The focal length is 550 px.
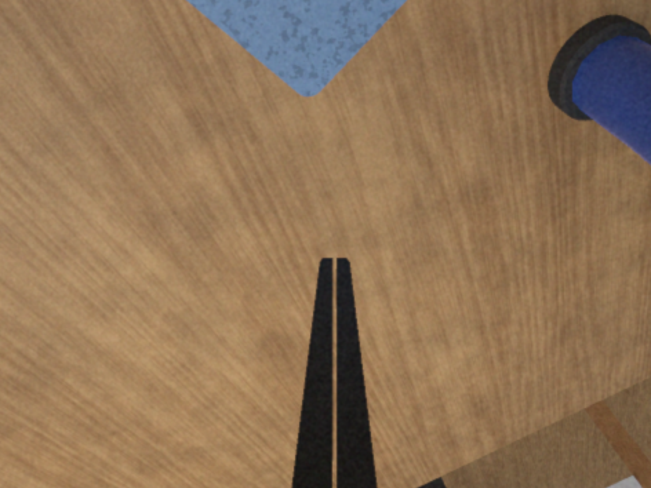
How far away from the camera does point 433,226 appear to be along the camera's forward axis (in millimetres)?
553

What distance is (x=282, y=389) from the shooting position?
0.657 meters

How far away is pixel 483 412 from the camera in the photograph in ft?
2.777

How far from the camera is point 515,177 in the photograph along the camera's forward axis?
1.772 ft

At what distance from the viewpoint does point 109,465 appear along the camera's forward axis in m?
0.655

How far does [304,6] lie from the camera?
0.374m

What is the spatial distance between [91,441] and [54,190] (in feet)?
1.089

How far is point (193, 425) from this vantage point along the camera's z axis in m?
0.652

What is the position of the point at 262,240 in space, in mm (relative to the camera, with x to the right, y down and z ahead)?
(-57, -4, 500)

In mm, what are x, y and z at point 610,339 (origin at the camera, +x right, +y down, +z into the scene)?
(421, 141, 815)

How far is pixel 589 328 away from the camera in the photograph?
2.547 feet

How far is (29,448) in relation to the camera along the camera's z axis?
0.594 metres

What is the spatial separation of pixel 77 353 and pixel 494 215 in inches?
16.91

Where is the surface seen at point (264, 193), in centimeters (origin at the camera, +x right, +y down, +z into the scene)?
(-5.2, -4.3, 46.7)

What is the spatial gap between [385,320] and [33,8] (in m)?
0.448
